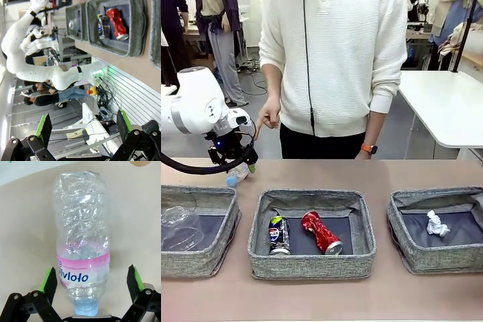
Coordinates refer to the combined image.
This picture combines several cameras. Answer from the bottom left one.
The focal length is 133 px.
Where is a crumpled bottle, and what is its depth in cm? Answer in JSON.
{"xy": [81, 245], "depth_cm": 11.1}
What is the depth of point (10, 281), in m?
0.17
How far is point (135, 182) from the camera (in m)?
0.15
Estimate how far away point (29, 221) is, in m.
0.15
